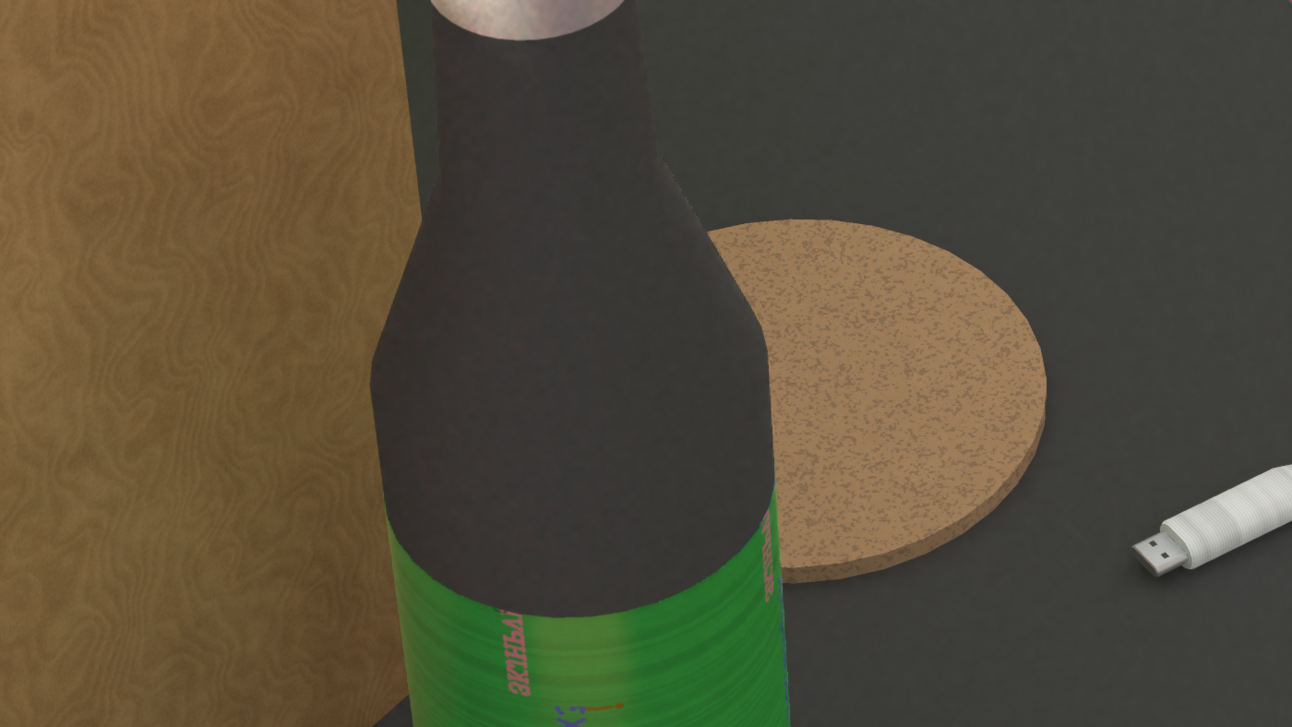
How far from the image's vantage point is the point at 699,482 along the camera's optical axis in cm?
77.8

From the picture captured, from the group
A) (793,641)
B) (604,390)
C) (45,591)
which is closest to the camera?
(604,390)

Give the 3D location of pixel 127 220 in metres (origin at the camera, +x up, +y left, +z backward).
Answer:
(0.022, 0.080, -0.814)

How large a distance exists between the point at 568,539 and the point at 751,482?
3.2cm

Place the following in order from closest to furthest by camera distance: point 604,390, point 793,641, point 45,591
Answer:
point 604,390, point 45,591, point 793,641

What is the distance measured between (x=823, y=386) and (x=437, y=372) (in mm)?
221

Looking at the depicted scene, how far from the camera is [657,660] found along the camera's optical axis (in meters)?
0.80

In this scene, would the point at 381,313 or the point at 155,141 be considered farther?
the point at 381,313

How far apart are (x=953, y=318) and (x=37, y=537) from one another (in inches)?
8.99

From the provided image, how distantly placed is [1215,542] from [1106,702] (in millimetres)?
40

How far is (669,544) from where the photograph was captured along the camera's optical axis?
0.78 metres

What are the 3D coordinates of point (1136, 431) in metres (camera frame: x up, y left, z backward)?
(-0.013, -0.090, -0.975)

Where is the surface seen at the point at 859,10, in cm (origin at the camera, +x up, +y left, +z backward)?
(7.1, -4.3, -107.0)

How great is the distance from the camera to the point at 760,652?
0.81 m

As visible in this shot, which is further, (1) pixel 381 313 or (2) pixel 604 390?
(1) pixel 381 313

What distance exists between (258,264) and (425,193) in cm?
19.2

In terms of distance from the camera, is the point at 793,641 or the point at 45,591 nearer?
the point at 45,591

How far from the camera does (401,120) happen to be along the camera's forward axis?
0.86m

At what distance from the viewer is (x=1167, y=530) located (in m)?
0.95

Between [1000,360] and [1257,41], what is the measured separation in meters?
0.11

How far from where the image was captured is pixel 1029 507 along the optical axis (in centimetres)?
96.2

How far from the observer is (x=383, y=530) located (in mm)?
908

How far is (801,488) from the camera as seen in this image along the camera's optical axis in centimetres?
96.4
